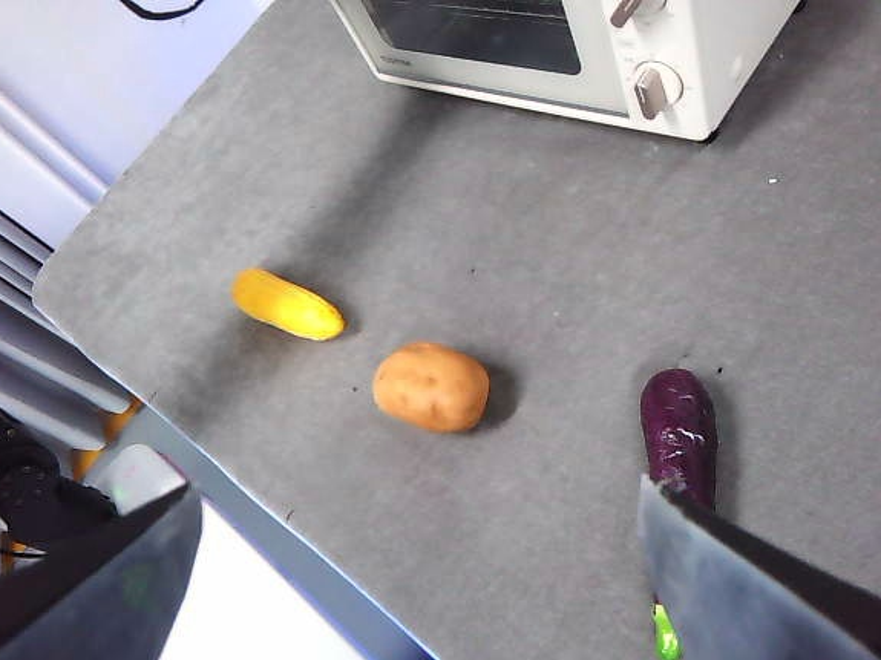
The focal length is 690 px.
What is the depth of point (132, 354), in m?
0.703
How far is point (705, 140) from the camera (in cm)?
54.1
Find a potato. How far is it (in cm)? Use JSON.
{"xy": [429, 388], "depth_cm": 47.5}
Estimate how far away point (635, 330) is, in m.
0.490
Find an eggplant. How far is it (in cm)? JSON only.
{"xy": [679, 437], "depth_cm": 40.1}
